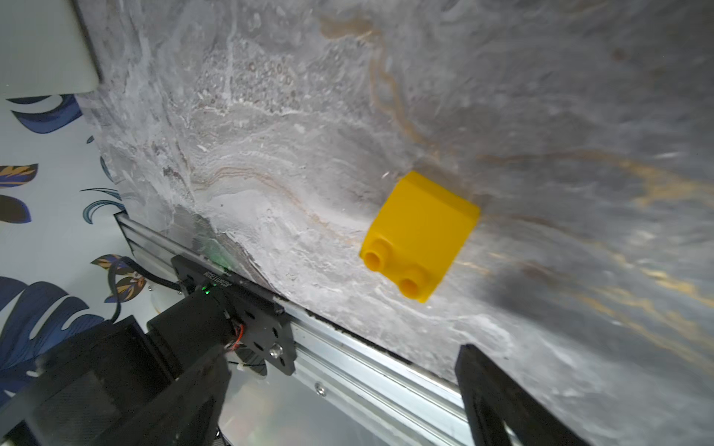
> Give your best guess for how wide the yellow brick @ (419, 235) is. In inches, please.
1.2in
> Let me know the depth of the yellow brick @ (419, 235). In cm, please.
9.2cm
